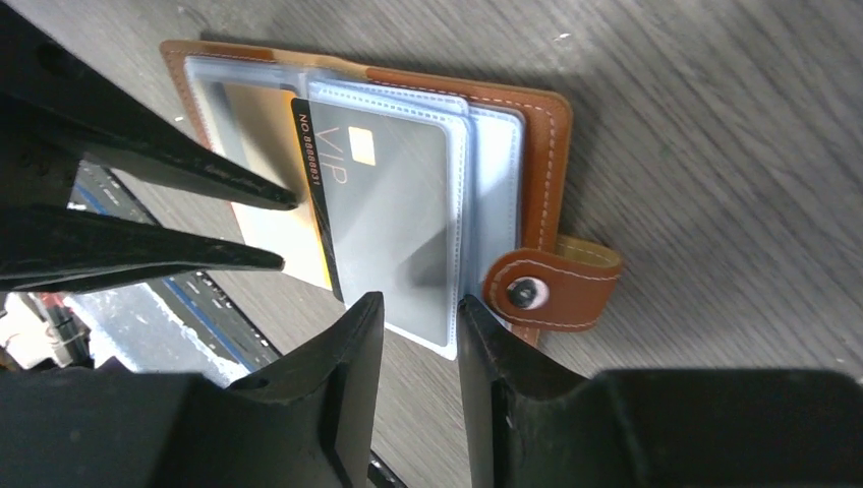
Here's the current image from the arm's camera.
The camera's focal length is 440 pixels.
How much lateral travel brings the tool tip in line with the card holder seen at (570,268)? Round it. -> right by 4 cm
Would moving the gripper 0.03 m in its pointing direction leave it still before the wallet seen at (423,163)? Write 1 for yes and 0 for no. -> 0
